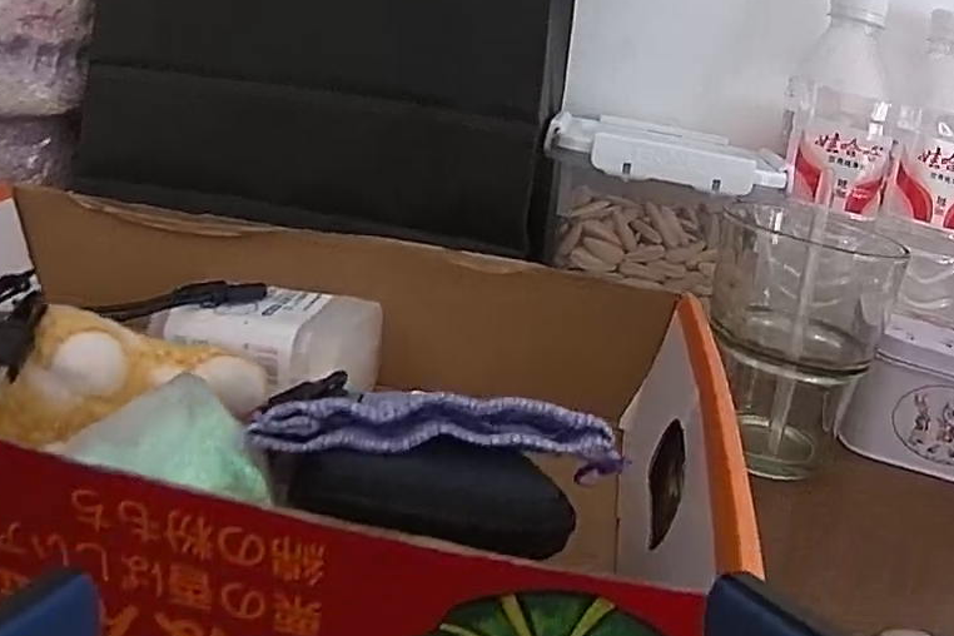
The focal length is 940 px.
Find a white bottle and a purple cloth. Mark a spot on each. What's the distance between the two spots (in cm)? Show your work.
White bottle: at (278, 331), depth ≈ 35.5 cm
Purple cloth: at (428, 425), depth ≈ 22.2 cm
Gap across the image ≈ 6.0 cm
Depth gap = 35.5 − 22.2 = 13.3 cm
Distance = √(gap across the image² + depth gap²) = √(6.0² + 13.3²) = 14.6 cm
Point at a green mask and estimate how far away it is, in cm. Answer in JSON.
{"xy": [184, 437], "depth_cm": 22.4}
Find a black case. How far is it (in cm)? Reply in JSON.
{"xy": [441, 500], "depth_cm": 21.7}
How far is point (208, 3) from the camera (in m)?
0.45
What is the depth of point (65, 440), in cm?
25.0
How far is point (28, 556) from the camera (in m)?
0.20
